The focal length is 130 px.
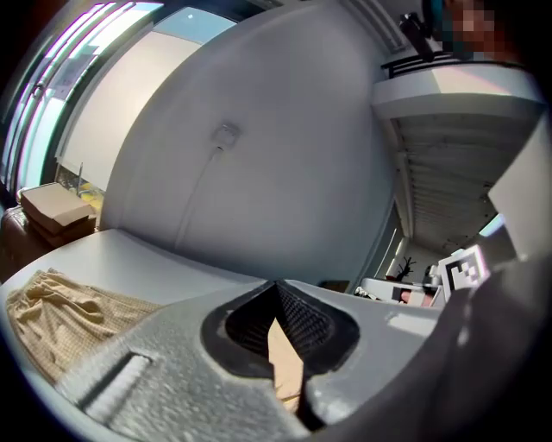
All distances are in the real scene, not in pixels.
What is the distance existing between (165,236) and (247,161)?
0.473 metres

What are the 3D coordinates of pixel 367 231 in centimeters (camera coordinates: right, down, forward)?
(100.3, 15.7, 122.6)

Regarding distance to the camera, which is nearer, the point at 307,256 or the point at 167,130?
the point at 167,130

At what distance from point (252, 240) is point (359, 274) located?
5.123ft

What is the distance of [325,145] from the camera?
2.300ft

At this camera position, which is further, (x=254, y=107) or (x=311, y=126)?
(x=311, y=126)

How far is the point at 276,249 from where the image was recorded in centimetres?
69.7

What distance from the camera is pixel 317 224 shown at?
80.5 cm

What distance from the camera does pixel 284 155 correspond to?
603 millimetres

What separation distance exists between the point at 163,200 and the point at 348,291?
6.382 feet

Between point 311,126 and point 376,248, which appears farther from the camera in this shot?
point 376,248

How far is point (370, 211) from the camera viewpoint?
3.788ft

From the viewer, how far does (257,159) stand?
21.71 inches

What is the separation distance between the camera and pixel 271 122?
0.534m

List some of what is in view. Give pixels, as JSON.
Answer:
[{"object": "pants", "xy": [52, 310]}]

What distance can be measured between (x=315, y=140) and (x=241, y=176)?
0.472 metres

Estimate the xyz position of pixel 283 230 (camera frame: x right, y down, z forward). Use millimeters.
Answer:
(44, 69, 692)

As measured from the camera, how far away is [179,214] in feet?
1.487
